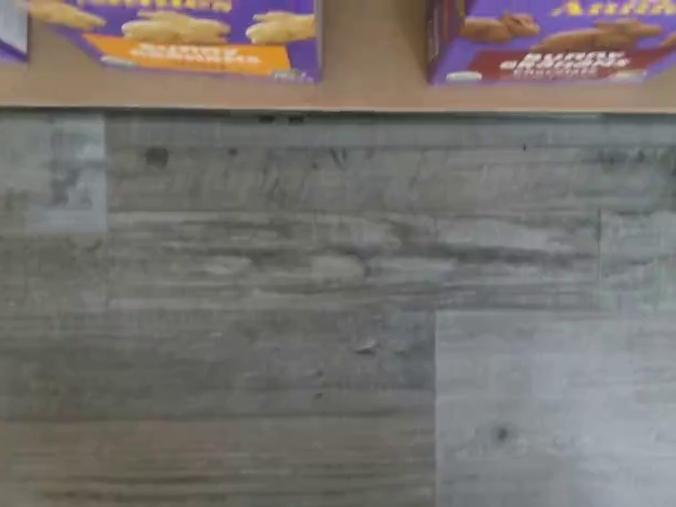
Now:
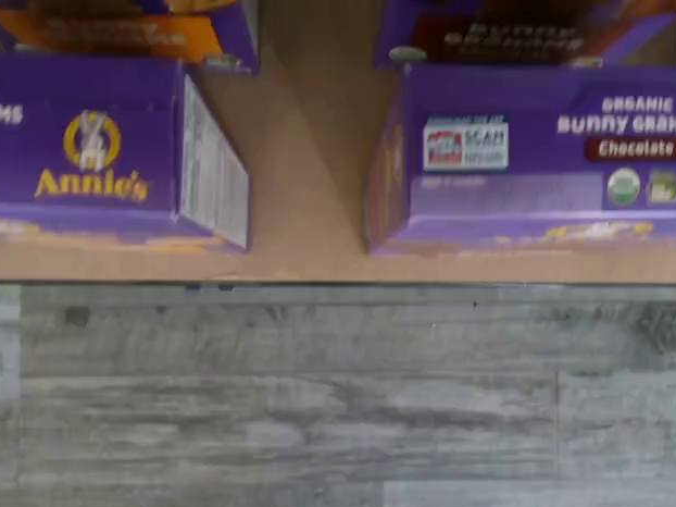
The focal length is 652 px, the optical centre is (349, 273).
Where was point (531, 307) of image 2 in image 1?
[578, 151]
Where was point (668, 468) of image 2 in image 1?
out of view
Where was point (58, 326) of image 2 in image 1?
[140, 166]
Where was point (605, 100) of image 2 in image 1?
out of view
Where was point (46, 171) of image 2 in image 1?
out of view
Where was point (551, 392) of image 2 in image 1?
[593, 230]
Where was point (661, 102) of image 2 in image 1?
out of view
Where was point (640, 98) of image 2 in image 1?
out of view
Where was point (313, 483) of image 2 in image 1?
[372, 311]
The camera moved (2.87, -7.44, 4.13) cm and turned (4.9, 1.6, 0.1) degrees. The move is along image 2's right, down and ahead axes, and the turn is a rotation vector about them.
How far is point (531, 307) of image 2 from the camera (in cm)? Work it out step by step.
Same point in image 1: (578, 151)
Lens distortion: small
With the camera's turn undone = (578, 151) rotated by (-4.9, -1.6, -0.1) degrees = (555, 208)
Disparity in y = 208 - 307 = -99 px
Pixels from centre = 208 - 273 = -65 px
Depth = (focal length * move down - pixels from centre * move ahead) / disparity = (652 * (-7.44) - (-65) * 4.13) / (-99) = (-4850.88 - (-268.45)) / (-99) = -4582.43 / (-99) = 46.3 cm
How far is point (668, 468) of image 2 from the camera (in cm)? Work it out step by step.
Same point in image 1: out of view, so can't triangulate
Depth: about 47.0 cm
